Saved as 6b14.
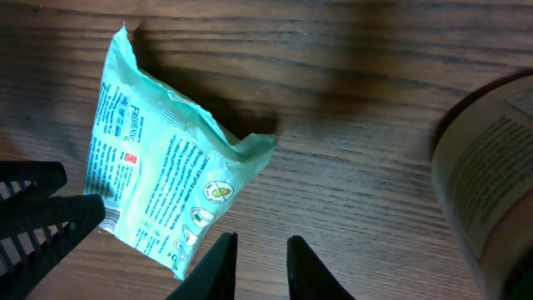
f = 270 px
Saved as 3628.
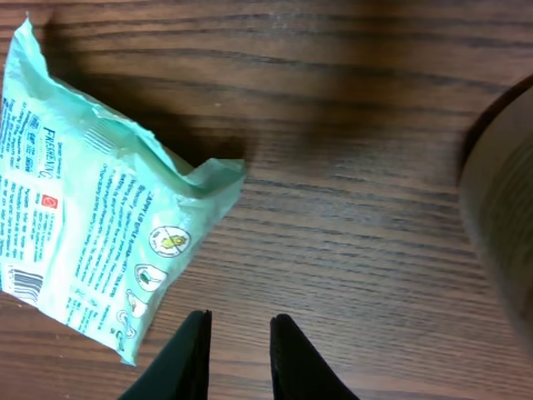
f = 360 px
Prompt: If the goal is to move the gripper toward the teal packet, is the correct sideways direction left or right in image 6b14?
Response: left

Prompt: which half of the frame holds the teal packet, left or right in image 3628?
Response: left

